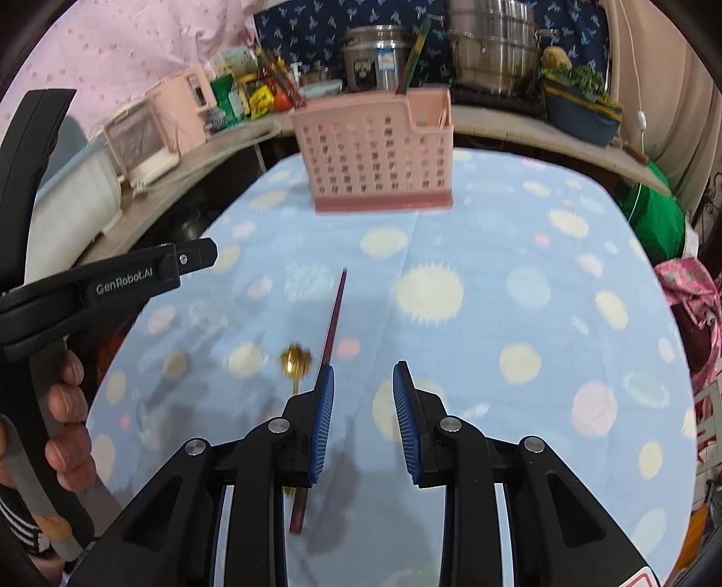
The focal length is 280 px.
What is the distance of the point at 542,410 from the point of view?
0.544ft

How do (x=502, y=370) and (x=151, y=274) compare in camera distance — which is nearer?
(x=151, y=274)

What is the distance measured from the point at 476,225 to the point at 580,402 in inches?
8.76

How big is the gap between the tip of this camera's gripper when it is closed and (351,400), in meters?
0.08

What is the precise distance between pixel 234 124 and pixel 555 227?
90.5 cm

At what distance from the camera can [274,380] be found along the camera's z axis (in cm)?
21.9

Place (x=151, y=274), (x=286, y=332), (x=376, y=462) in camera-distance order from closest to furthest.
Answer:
(x=151, y=274) < (x=376, y=462) < (x=286, y=332)

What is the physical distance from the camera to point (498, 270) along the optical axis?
0.25m

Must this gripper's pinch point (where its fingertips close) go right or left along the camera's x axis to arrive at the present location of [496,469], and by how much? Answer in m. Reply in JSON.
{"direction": "right", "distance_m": 0.035}

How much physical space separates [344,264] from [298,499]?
0.739 ft

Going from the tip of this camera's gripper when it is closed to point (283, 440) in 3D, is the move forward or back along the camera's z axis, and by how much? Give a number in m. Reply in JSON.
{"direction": "back", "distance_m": 0.061}

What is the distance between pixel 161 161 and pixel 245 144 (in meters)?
0.26

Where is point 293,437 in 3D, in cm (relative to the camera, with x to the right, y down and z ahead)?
(-2.0, 3.8, 7.2)

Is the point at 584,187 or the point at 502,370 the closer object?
the point at 502,370

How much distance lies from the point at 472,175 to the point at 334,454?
416 mm

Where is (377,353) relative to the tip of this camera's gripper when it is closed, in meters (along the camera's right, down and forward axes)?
(0.010, 0.004, 0.093)

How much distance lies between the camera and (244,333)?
0.25 m

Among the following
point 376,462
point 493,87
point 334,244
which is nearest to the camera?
point 376,462

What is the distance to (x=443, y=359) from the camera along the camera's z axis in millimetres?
210

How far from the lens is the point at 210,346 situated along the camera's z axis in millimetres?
250

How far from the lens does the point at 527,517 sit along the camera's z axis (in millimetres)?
44

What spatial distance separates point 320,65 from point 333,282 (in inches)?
42.67

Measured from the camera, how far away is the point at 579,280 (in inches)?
9.07

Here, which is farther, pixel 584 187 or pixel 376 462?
pixel 584 187

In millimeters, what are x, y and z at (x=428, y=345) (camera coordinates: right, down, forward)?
(53, 34, 220)

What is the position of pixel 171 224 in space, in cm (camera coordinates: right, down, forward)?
(-47.4, -19.5, 55.5)

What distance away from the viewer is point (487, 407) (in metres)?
0.18
